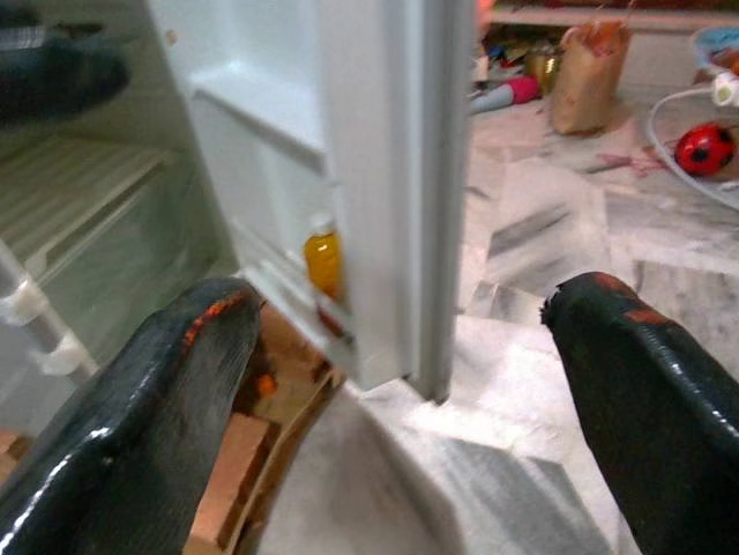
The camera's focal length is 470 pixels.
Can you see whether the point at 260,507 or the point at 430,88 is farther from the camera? The point at 260,507
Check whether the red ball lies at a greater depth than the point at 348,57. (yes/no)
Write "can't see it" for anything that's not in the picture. Yes
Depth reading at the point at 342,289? 22.6 inches
